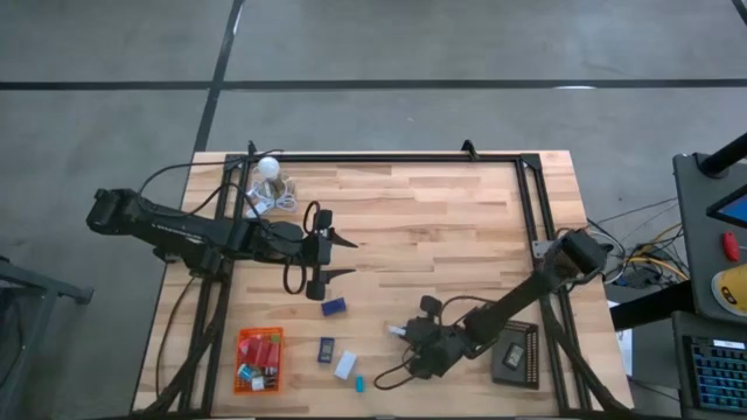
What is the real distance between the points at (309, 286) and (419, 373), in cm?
32.4
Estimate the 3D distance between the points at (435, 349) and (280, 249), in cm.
37.1
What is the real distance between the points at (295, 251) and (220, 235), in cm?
14.4
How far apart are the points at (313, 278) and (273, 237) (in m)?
0.156
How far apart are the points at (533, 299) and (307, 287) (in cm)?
44.0
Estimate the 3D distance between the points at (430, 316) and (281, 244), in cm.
43.7
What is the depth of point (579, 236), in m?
0.664
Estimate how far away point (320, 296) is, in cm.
74.4
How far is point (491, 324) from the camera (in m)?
0.741
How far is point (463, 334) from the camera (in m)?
0.774
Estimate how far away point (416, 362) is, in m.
0.843
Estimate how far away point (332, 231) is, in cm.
78.5
